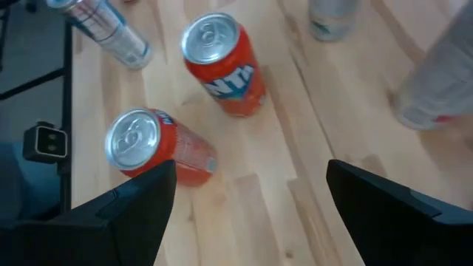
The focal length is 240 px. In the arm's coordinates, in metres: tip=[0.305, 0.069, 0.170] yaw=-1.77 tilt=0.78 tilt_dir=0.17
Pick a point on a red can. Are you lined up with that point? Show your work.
Red can: pixel (220, 61)
Going straight down, the gripper lands at: (297, 199)
Gap right in the image ~ -0.042 m
Gap up in the image ~ 0.104 m
Image right, in the arm's axes = (cos(yaw), sin(yaw)) = (cos(-1.77), sin(-1.77)) = (-0.198, -0.980)
Image up, in the arm's axes = (-sin(yaw), cos(yaw)) = (0.980, -0.198)
Move = gap right * image right + gap up * image up = -0.042 * (-0.198, -0.980) + 0.104 * (0.980, -0.198) = (0.110, 0.021) m
New position = tip + move = (0.305, 0.069) + (0.110, 0.021) = (0.415, 0.090) m
Distance to move = sqrt(0.110**2 + 0.021**2) = 0.112 m
Lined up (within 0.02 m)? 0.112 >= 0.02, so no
